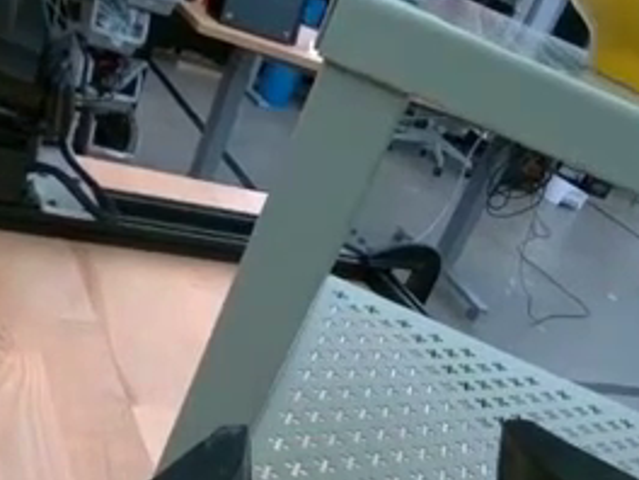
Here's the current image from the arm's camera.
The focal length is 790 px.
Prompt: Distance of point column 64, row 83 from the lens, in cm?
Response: 57.5 centimeters

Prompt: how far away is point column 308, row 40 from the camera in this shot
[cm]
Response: 252.7 centimeters

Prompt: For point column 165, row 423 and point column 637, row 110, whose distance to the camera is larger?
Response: point column 165, row 423

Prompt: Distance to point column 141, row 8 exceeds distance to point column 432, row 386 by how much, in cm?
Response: 178.6 centimeters

